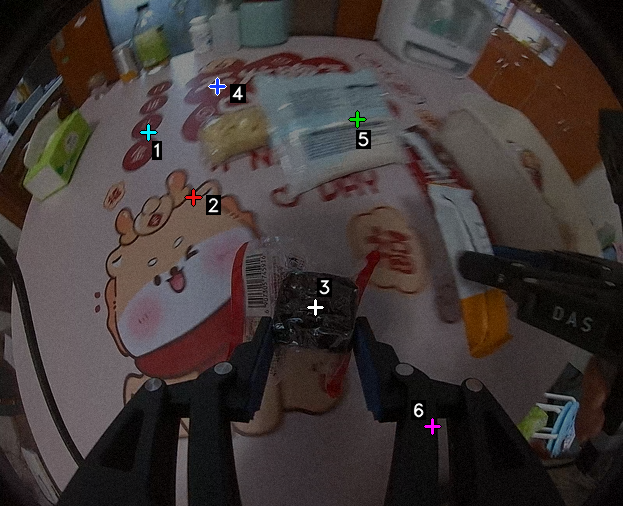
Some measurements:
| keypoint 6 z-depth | 4.7 cm |
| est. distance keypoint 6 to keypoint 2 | 24.9 cm |
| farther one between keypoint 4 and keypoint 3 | keypoint 4 |
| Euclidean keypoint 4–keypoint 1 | 13.5 cm |
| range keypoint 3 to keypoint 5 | 20.0 cm |
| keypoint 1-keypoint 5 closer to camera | keypoint 5 |
